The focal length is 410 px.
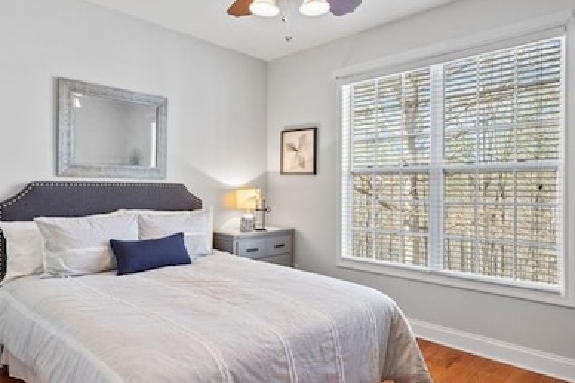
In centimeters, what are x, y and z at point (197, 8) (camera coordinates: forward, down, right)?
(333, -150, -73)

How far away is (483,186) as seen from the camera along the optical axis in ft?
10.1

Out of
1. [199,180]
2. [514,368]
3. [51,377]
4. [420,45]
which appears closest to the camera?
[51,377]

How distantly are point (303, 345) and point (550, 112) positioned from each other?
2324 millimetres

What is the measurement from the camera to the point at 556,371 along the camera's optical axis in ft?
8.85

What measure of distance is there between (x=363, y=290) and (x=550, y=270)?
4.70 ft

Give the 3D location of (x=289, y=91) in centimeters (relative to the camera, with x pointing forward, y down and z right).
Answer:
(445, -109, 3)

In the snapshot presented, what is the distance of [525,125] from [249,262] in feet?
7.21

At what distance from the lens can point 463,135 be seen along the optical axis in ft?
10.4

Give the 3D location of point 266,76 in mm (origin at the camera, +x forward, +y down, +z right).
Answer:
(4699, -1325, -246)

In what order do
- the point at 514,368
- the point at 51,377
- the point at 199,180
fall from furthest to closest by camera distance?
the point at 199,180 → the point at 514,368 → the point at 51,377

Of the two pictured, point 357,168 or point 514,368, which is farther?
point 357,168

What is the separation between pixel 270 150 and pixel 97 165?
1.92 metres

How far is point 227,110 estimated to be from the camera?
4.30 metres

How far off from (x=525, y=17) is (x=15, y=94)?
3621 millimetres

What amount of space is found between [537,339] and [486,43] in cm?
212

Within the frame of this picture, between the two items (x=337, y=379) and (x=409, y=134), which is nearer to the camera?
(x=337, y=379)

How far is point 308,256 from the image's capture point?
13.9ft

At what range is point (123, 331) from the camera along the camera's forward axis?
1.64m

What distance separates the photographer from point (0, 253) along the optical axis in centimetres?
277

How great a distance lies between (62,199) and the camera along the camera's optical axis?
305cm

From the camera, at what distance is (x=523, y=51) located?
2.87m

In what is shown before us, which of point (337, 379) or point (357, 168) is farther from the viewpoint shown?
point (357, 168)
